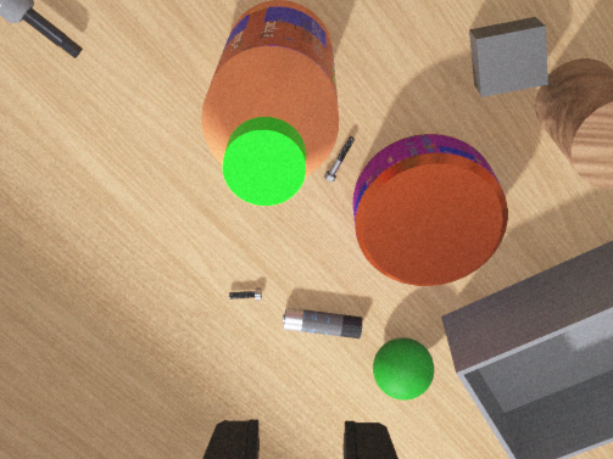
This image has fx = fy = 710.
the block at pixel (508, 56) camera depth (centimeters): 35.9
point (441, 173) camera depth (centimeters): 37.5
the bottle at pixel (272, 102) camera depth (centimeters): 26.5
the bolt at pixel (332, 173) camera depth (centimeters): 40.9
point (467, 155) camera depth (centimeters): 38.0
the can at pixel (429, 210) camera depth (centimeters): 38.6
